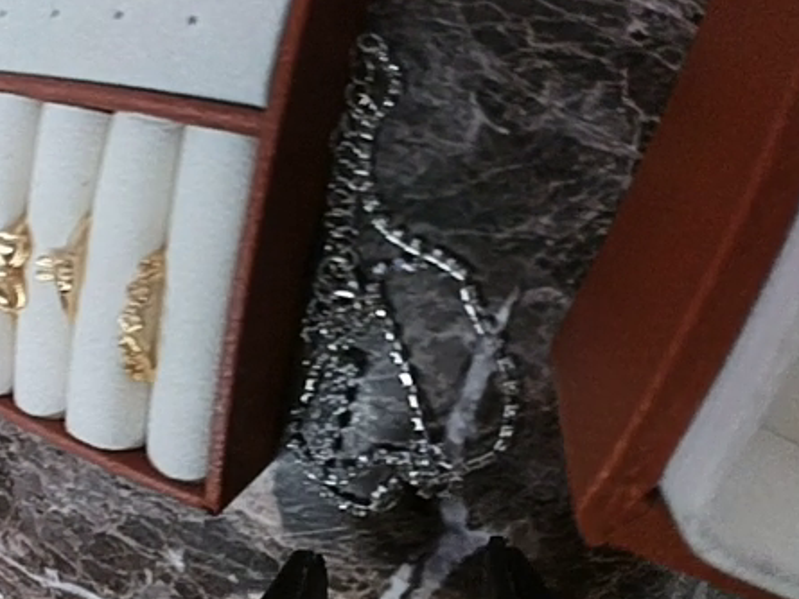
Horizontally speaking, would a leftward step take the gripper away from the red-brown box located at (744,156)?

Yes

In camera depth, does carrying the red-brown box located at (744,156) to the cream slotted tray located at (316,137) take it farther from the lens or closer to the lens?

Farther

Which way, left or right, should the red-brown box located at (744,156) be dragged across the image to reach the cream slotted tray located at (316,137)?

Left

